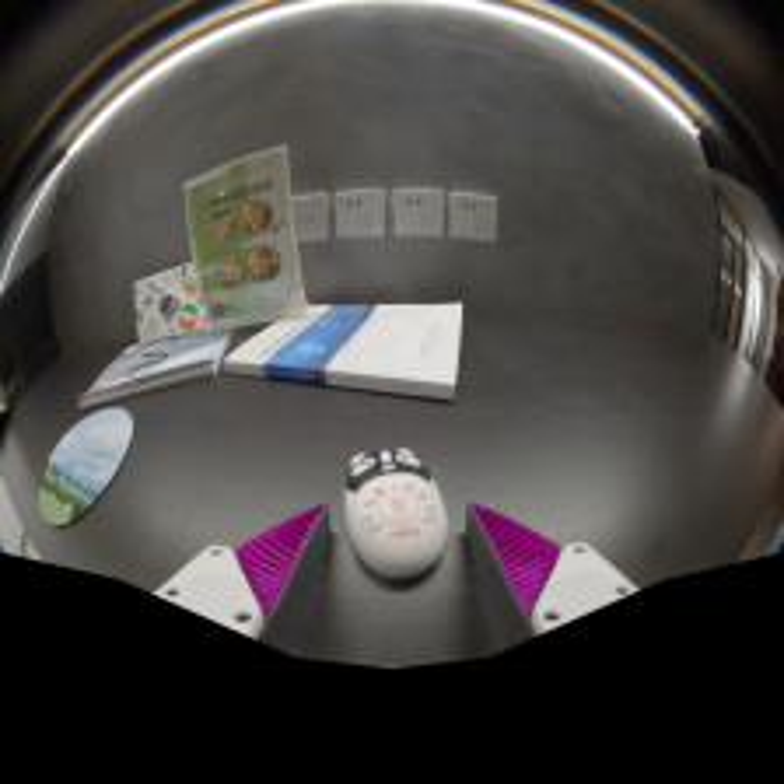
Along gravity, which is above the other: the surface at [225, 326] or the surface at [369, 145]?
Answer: surface at [369, 145]
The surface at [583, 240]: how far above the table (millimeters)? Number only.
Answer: 180
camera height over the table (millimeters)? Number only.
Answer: 179
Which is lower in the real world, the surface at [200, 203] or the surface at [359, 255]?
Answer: surface at [359, 255]
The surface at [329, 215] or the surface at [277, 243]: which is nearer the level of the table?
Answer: surface at [277, 243]
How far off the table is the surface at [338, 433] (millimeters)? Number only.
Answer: 0
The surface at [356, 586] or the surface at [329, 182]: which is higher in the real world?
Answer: surface at [329, 182]
